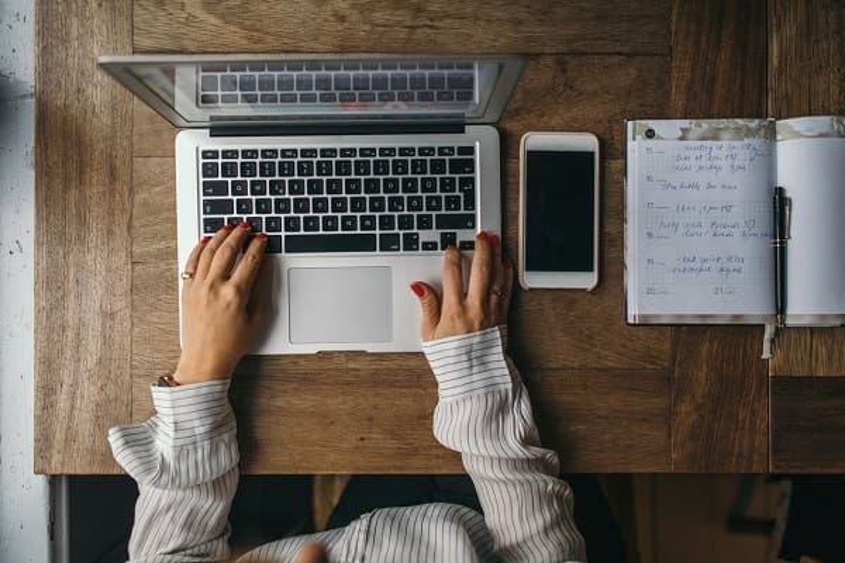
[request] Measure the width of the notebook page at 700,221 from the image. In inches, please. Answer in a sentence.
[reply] To fit around the notebook page at 700,221, the fingers should spread 5.4 inches.
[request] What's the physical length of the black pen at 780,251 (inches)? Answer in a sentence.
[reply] In real life, the black pen at 780,251 is about 5.2 inches long.
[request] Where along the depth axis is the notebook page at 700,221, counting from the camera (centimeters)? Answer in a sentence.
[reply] The depth of the notebook page at 700,221 is 92.3 centimeters.
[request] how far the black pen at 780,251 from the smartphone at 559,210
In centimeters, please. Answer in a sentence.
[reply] Going straight from the black pen at 780,251 to the smartphone at 559,210 covers 21.5 centimeters.
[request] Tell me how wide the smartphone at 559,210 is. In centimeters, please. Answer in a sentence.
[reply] The smartphone at 559,210 has a width of 7.5 centimeters.
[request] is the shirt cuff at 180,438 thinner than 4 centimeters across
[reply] Nope
